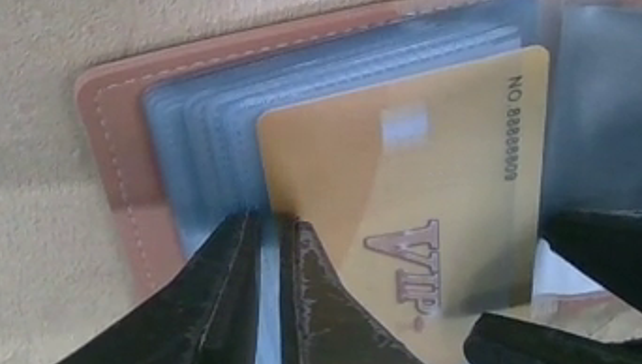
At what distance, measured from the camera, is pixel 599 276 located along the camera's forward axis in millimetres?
182

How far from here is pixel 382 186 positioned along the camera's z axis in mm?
152

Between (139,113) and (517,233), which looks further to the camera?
(517,233)

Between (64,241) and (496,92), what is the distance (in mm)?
89

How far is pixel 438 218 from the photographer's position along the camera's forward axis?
6.31 inches

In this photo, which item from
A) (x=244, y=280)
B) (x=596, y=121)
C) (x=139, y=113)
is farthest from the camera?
(x=596, y=121)

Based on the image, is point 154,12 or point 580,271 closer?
point 154,12

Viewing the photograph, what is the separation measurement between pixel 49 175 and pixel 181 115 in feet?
0.10

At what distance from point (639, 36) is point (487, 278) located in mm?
59

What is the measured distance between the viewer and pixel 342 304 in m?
0.10

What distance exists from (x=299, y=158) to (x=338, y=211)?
0.57 inches

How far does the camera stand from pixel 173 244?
0.17 m

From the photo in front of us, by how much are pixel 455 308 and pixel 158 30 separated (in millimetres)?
88

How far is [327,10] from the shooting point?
0.466 ft

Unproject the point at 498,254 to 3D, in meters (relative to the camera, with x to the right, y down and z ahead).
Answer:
(0.037, 0.015, 0.171)

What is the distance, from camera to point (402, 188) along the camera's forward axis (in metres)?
0.15

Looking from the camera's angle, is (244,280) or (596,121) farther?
(596,121)

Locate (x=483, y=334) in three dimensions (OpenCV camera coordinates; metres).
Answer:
(0.033, 0.031, 0.169)

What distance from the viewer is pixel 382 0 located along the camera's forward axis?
14.4 centimetres

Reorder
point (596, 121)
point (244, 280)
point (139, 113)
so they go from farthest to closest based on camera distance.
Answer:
point (596, 121), point (139, 113), point (244, 280)

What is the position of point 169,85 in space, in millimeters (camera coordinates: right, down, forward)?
(-27, -17, 142)

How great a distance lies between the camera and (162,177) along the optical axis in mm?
156

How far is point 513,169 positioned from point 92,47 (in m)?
0.08
